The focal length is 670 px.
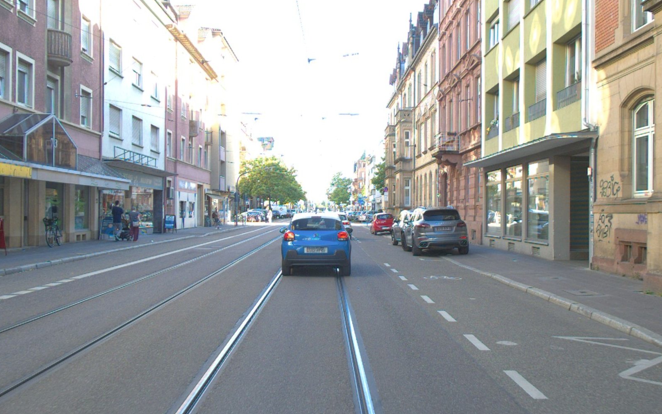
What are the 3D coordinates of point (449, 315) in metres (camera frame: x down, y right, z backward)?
(1.56, 1.79, -10.11)

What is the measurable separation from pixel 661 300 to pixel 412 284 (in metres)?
4.95

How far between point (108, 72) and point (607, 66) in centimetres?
2501

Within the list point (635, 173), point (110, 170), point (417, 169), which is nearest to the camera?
point (635, 173)

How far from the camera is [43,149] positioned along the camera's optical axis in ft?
84.7

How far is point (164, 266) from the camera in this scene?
1878 centimetres

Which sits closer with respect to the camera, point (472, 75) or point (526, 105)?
point (526, 105)

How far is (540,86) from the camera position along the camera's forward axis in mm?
23151

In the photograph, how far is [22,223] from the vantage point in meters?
24.7

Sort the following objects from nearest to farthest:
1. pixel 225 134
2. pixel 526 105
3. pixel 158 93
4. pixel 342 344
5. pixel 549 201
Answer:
pixel 342 344
pixel 549 201
pixel 526 105
pixel 158 93
pixel 225 134

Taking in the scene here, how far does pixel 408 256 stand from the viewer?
76.2ft

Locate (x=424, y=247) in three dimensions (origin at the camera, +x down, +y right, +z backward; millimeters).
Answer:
(1407, 3404, -24438)

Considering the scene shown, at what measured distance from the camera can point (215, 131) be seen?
63.9m

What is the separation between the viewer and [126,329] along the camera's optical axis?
884 centimetres

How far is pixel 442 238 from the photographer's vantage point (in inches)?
930

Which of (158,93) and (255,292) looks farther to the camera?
(158,93)

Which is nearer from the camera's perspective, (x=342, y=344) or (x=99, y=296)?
(x=342, y=344)

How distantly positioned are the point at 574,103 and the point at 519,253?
593 cm

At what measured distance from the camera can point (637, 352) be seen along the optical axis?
25.2 ft

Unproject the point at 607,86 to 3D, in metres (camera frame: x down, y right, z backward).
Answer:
(-2.90, 6.97, -16.93)

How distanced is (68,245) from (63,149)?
394 centimetres

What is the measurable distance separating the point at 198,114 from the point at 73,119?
92.8 feet

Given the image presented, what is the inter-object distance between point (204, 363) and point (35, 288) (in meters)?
8.43
